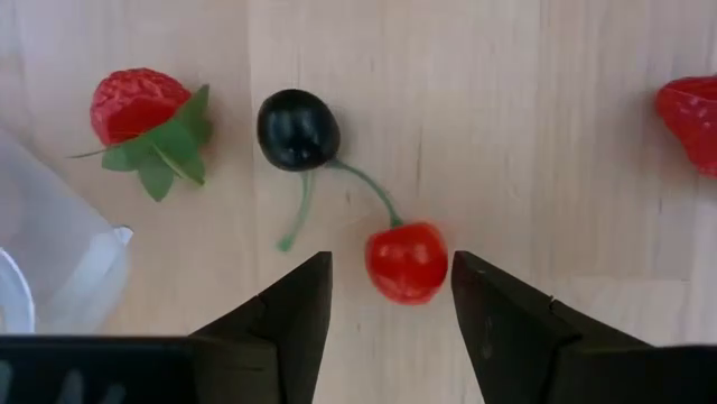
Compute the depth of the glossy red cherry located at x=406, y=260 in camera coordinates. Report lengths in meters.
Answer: 0.10 m
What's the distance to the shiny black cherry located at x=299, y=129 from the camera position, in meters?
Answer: 0.10 m
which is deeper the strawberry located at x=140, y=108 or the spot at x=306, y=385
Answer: the strawberry located at x=140, y=108
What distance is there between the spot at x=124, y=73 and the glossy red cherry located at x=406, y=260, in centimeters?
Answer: 10 cm
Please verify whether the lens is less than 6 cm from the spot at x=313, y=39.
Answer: no
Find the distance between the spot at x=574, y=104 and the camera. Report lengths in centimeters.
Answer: 11 cm
